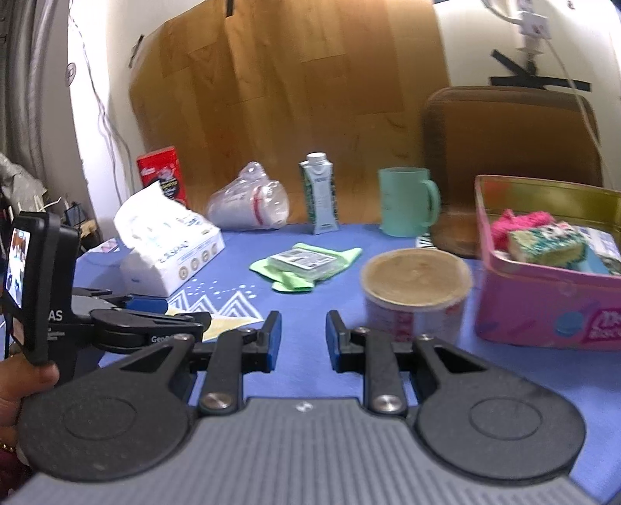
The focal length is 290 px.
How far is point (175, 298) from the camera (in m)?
0.32
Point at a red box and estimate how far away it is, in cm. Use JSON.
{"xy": [161, 173], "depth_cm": 52.8}
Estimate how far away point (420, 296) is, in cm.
17.4
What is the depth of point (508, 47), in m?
0.30
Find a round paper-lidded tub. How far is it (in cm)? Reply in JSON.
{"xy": [415, 291], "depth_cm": 18.0}
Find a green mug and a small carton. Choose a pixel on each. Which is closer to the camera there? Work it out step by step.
Green mug: pixel (408, 202), depth ≈ 39.2 cm
Small carton: pixel (320, 192), depth ≈ 45.3 cm
Compare the depths: 39.2 < 45.3
Answer: green mug
